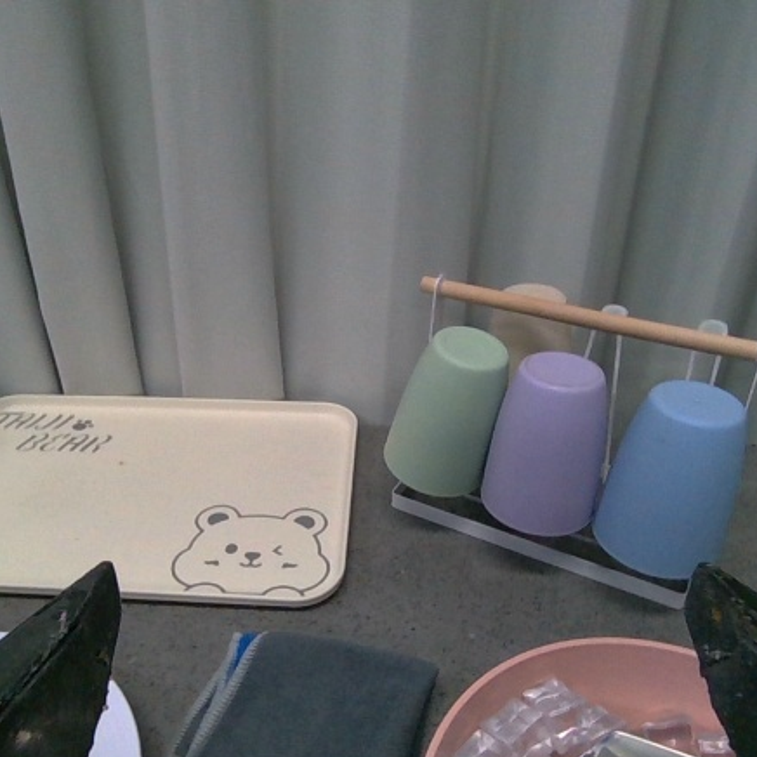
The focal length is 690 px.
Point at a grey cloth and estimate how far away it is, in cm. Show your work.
Pixel: (302, 733)
Opposite edges: (187, 726), (417, 749)
Apparent size = sqrt((417 - 187)**2 + (749 - 726)**2) = 231 px
Real size ~ 12.9 cm
Depth = focal length * real size / apparent size = 690 * 12.9 / 231 = 38.5 cm
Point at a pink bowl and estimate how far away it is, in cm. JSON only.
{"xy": [634, 664], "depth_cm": 32.3}
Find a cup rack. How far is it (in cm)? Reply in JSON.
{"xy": [577, 554], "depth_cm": 49.7}
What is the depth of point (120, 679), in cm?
42.5
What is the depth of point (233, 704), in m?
0.389
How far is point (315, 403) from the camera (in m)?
0.702
